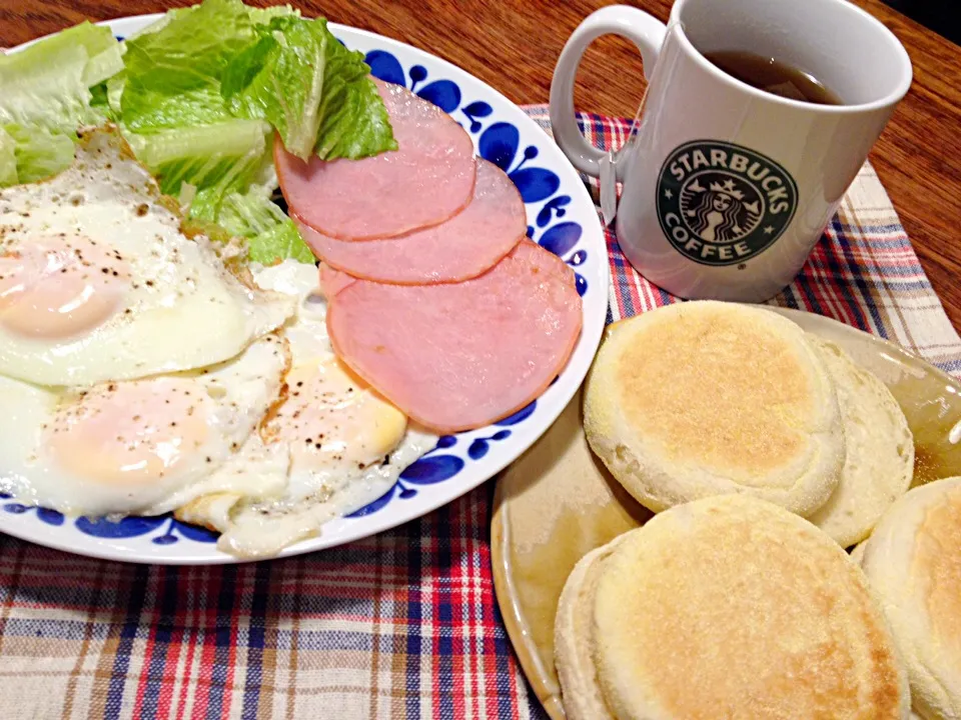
Input: How big is the egg yolk near <131, 431> along its longest side? (Unit: mm) Format: JSON
Output: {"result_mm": 52}
Input: Guess the length of the ham slice near <459, 338>. (Unit: mm) Format: JSON
Output: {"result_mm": 83}
Input: Tell me if the english muffin near <714, 407> would slide into a 180mm opening without touching the sides. Format: JSON
Output: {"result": true}
